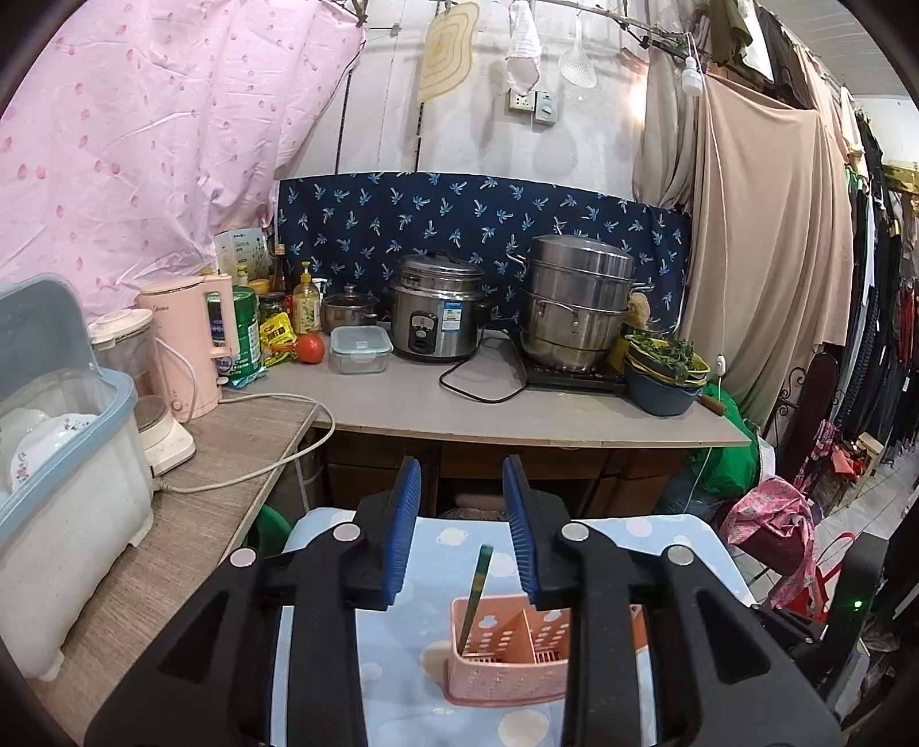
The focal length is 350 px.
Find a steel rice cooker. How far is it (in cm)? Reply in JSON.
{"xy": [436, 315], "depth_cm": 86.9}
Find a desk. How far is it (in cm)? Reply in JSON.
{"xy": [436, 402], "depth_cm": 75.2}
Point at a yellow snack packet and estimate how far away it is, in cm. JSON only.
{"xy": [277, 338], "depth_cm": 86.2}
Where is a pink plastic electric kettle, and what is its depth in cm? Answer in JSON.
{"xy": [188, 338], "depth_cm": 47.7}
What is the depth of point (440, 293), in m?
0.860
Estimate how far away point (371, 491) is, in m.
0.857
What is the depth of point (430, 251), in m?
1.093
